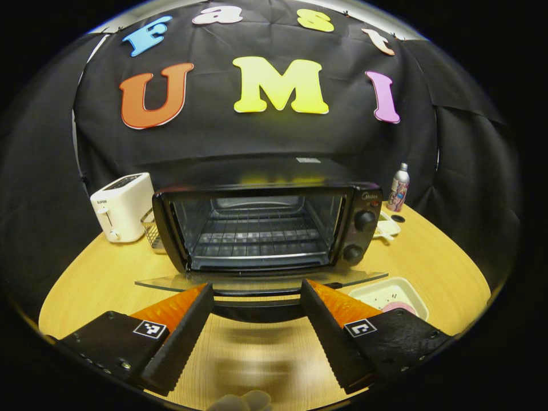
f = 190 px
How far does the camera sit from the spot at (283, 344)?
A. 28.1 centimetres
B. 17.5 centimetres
B
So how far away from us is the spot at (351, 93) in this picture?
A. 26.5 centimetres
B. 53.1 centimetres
B
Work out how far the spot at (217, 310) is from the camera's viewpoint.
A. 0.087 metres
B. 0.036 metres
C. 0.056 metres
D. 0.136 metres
D
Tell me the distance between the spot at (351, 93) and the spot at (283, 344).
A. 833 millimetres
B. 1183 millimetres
A
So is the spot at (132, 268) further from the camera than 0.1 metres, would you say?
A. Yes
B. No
A
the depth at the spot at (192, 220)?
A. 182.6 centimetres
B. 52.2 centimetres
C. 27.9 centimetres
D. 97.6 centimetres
C
